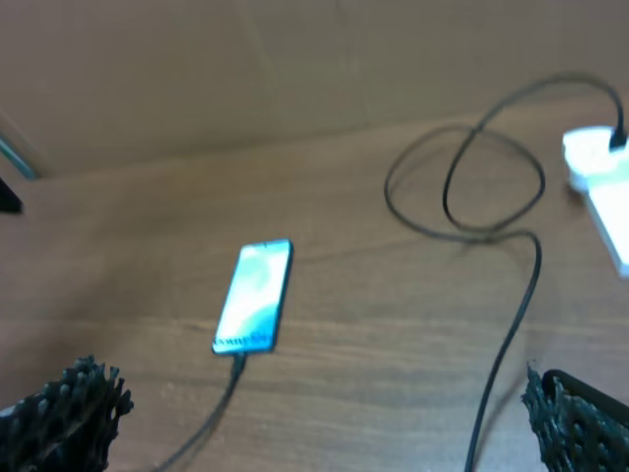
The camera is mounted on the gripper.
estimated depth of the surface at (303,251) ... 0.55 m
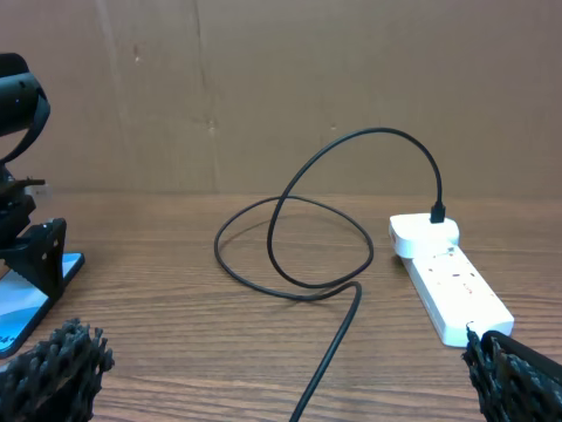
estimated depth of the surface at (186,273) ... 0.44 m
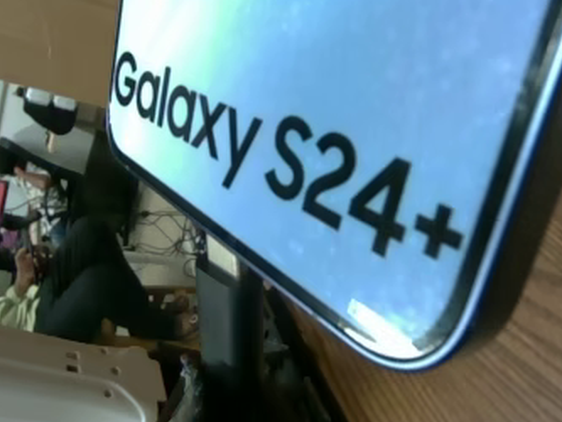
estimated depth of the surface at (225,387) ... 0.08 m
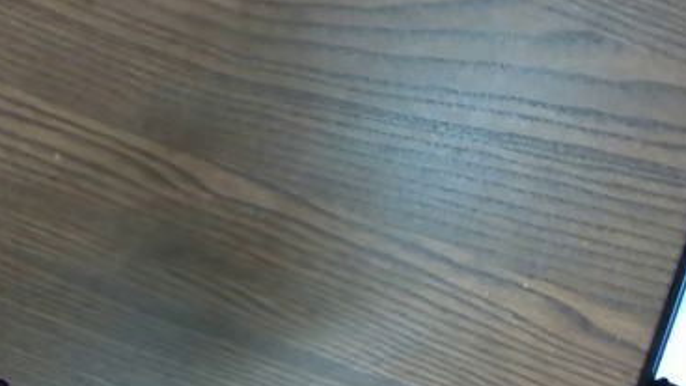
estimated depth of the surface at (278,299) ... 0.29 m
